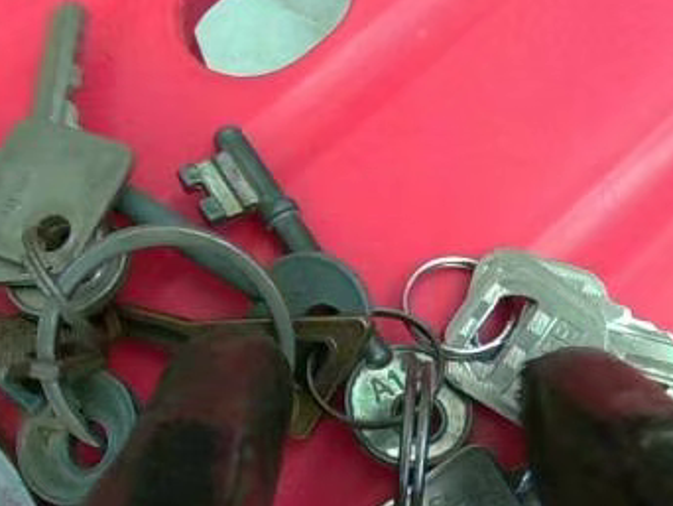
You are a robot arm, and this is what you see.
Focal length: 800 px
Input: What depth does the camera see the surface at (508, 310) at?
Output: 115 mm.
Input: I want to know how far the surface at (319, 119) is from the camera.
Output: 132 mm.
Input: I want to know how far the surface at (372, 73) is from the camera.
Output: 134 mm.
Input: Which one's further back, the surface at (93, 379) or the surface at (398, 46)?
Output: The surface at (398, 46).
